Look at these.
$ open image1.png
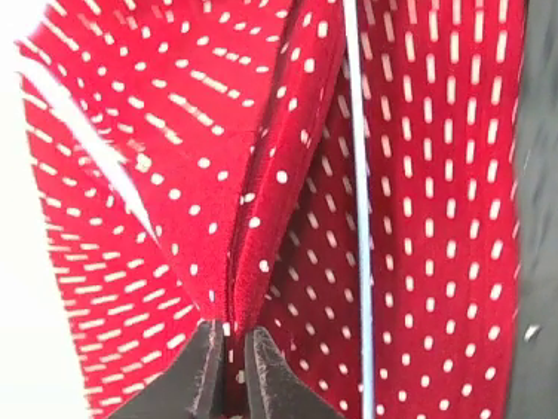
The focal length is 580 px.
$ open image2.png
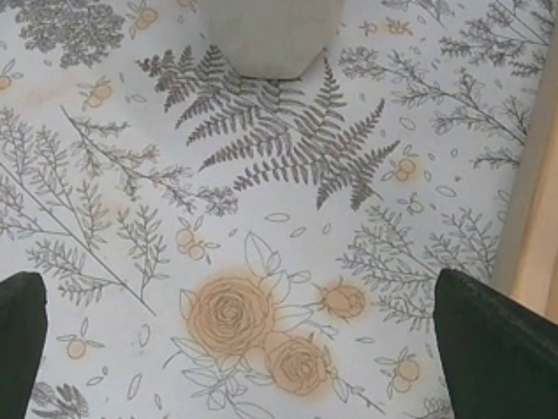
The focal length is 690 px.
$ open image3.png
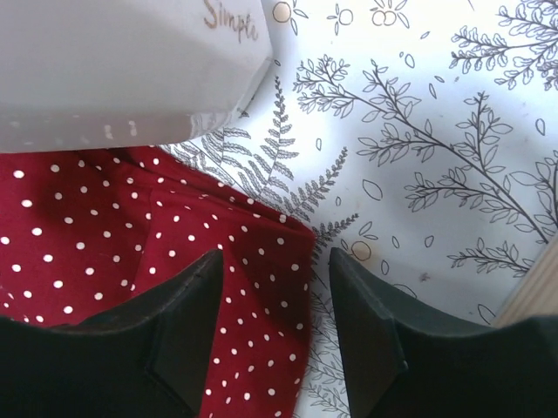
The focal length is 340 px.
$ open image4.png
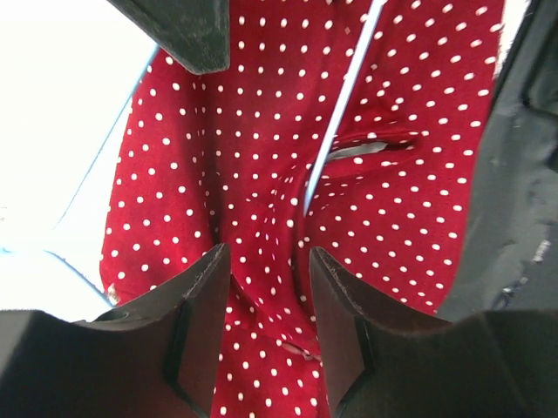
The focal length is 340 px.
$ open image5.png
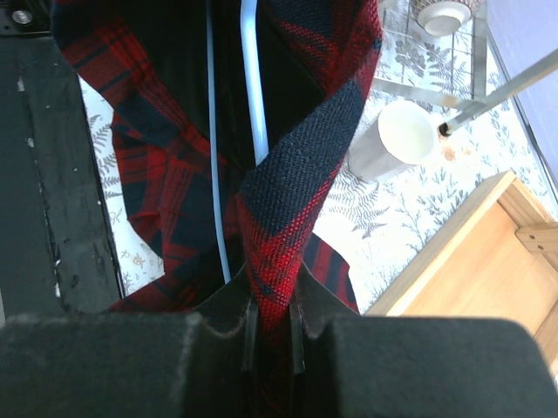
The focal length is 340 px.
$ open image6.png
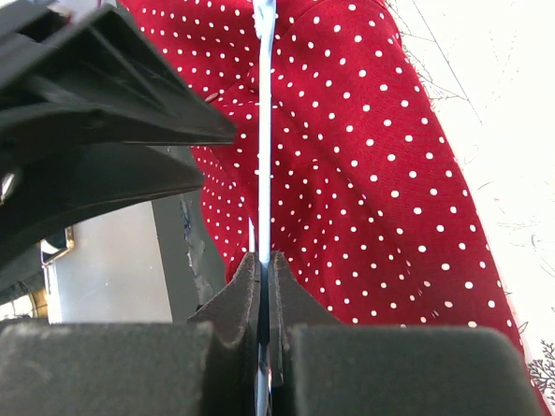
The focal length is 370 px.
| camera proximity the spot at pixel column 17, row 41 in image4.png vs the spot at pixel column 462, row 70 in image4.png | the spot at pixel column 462, row 70 in image4.png |
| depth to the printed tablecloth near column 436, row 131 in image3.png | 0.13 m |
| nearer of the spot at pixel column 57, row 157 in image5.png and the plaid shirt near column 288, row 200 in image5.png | the plaid shirt near column 288, row 200 in image5.png |
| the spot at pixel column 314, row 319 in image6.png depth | 0.08 m |
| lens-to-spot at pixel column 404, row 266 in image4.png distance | 0.21 m |
